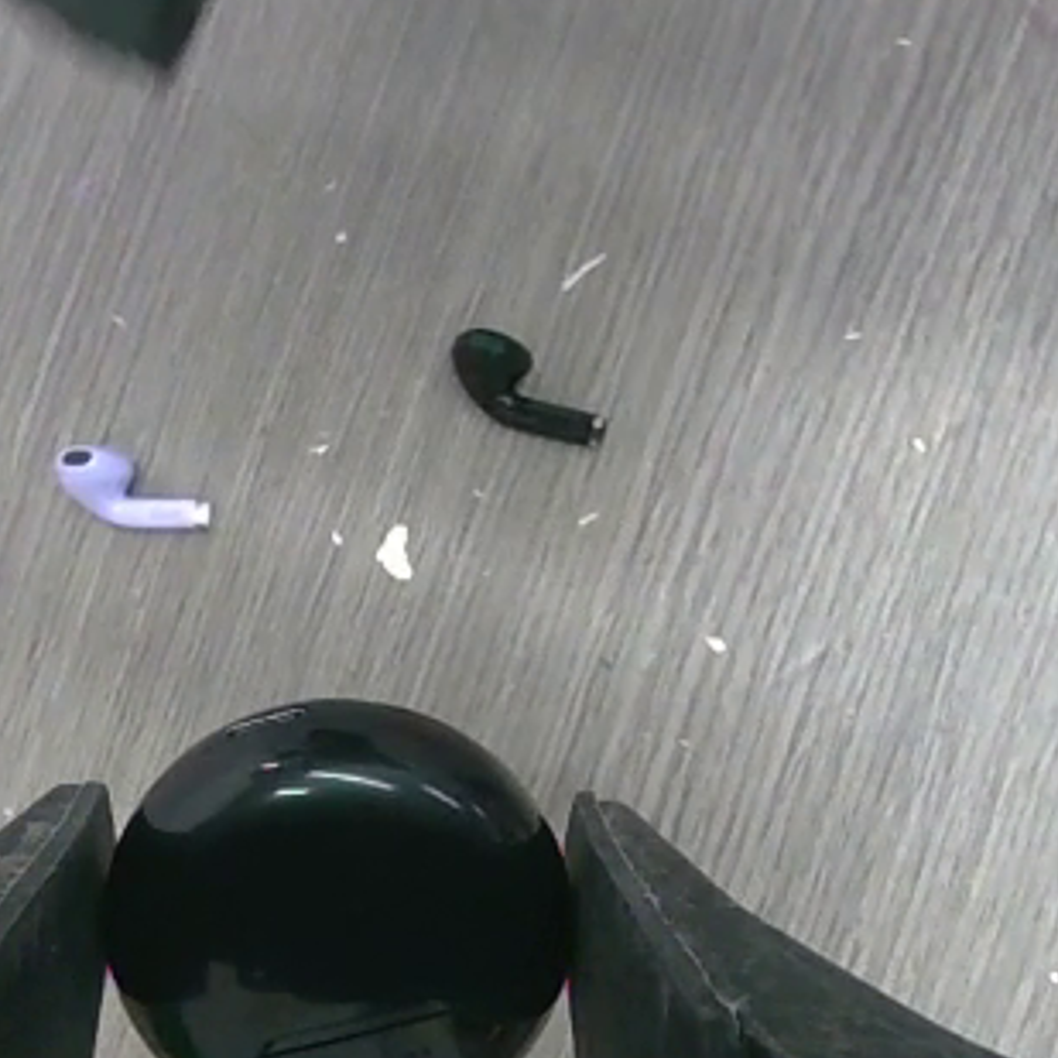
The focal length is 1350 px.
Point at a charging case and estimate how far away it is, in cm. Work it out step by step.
Location: (337, 915)
Opposite edges: (147, 1046), (526, 793)
Apparent size = √((526 - 147)² + (1046 - 793)²) = 456 px
Real size ≈ 4.7 cm
Distance = focal length · real size / apparent size = 1350 · 4.7 / 456 = 13.9 cm
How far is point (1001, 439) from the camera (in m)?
0.23
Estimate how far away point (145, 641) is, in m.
0.28
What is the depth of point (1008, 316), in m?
0.23
